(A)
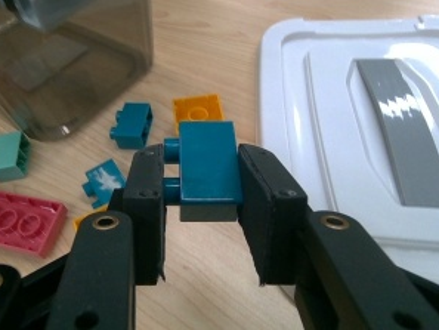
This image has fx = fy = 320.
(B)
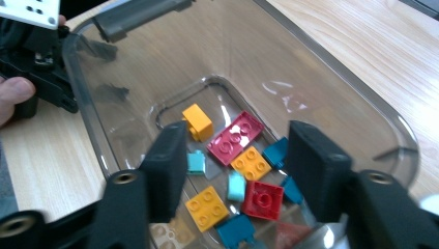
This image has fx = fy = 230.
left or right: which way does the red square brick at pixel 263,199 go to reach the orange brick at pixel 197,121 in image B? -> left
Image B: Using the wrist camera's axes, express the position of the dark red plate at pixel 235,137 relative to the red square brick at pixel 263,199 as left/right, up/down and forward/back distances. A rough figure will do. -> left: 0.02m, up: 0.06m, forward: 0.04m
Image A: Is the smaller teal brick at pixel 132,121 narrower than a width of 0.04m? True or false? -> true
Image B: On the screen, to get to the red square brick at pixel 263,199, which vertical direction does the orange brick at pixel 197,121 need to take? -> down
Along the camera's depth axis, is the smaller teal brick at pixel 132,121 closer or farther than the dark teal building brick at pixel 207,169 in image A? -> farther
